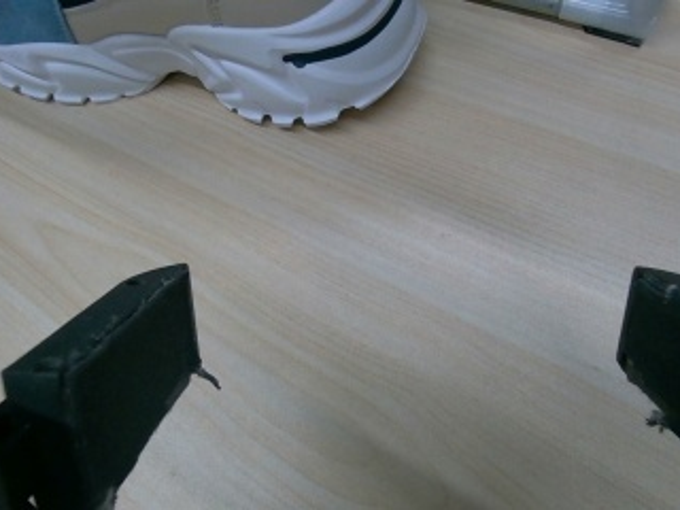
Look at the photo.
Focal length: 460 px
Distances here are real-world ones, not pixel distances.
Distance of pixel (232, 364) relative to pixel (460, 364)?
2.7 in

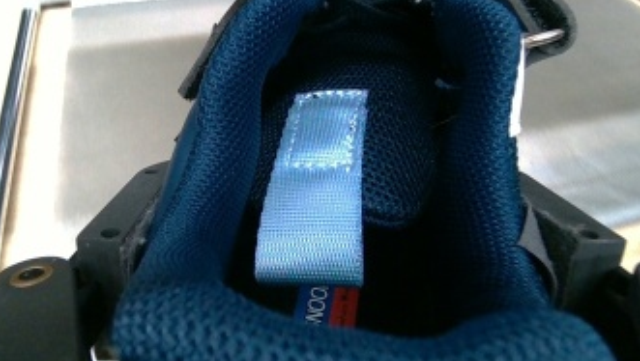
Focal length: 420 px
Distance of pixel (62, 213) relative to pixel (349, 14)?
6.4 in

